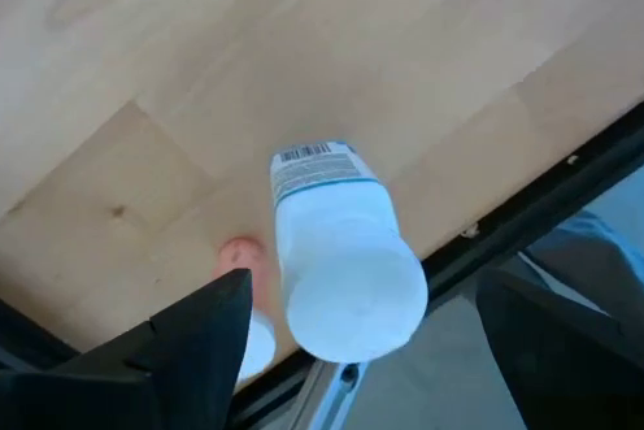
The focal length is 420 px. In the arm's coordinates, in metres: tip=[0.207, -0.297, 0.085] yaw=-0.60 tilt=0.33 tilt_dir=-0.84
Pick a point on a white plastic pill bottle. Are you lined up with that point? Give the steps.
White plastic pill bottle: at (342, 259)
Going straight down, the gripper lands at: (357, 289)
Gap right in the picture ≈ -0.003 m
Gap up in the picture ≈ 0.006 m
Picture right, in the arm's axes = (cos(yaw), sin(yaw)) = (cos(-0.60), sin(-0.60)) = (0.825, -0.565)
Picture up, in the arm's axes = (-sin(yaw), cos(yaw)) = (0.565, 0.825)
Move = gap right * picture right + gap up * picture up = -0.003 * (0.825, -0.565) + 0.006 * (0.565, 0.825) = (0.001, 0.007) m
Target = tip + move = (0.207, -0.297) + (0.001, 0.007) = (0.208, -0.290) m
Distance to move = sqrt(0.001^2 + 0.007^2) = 0.007 m
Lined up (within 0.02 m)? 0.007 < 0.02, so yes
